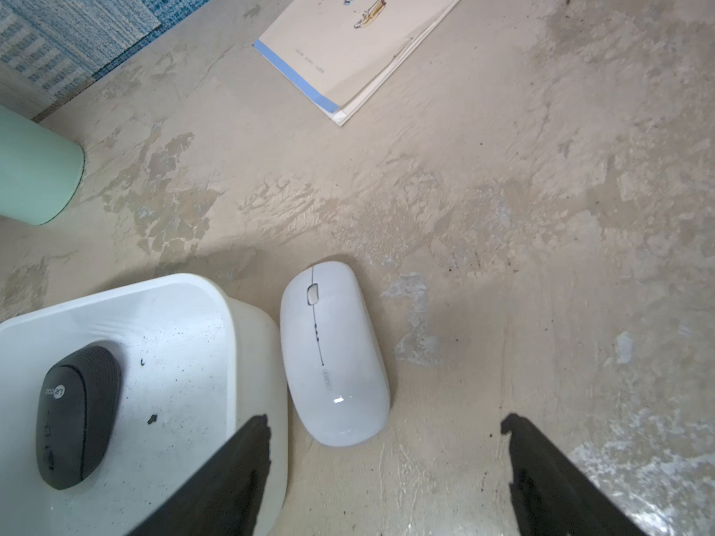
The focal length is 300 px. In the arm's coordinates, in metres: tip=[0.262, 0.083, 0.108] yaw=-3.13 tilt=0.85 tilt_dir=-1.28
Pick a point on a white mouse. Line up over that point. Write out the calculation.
White mouse: pixel (331, 352)
Going straight down, the gripper lands at: (437, 411)
Error right in the image ≈ -0.056 m
Error up in the image ≈ 0.031 m
Image right, in the arm's axes = (cos(yaw), sin(yaw)) = (cos(-3.13), sin(-3.13)) = (-1.000, -0.012)
Image up, in the arm's axes = (-sin(yaw), cos(yaw)) = (0.012, -1.000)
Move = error right × image right + error up × image up = -0.056 × (-1.000, -0.012) + 0.031 × (0.012, -1.000) = (0.056, -0.030) m
New position = tip + move = (0.262, 0.083) + (0.056, -0.030) = (0.318, 0.053) m
Length of the move = √(0.056² + (-0.030)²) = 0.064 m
Lined up to begin with (within 0.02 m)? 0.064 ≥ 0.02, so no
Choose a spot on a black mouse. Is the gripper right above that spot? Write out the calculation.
Black mouse: pixel (78, 397)
Going straight down, the gripper lands at: (437, 411)
Error right in the image ≈ -0.272 m
Error up in the image ≈ 0.003 m
Image right, in the arm's axes = (cos(yaw), sin(yaw)) = (cos(-3.13), sin(-3.13)) = (-1.000, -0.012)
Image up, in the arm's axes = (-sin(yaw), cos(yaw)) = (0.012, -1.000)
Move = error right × image right + error up × image up = -0.272 × (-1.000, -0.012) + 0.003 × (0.012, -1.000) = (0.272, 0.000) m
New position = tip + move = (0.262, 0.083) + (0.272, 0.000) = (0.534, 0.083) m
Length of the move = √(0.272² + 0.000²) = 0.272 m
Lined up (within 0.02 m)? 0.272 ≥ 0.02, so no
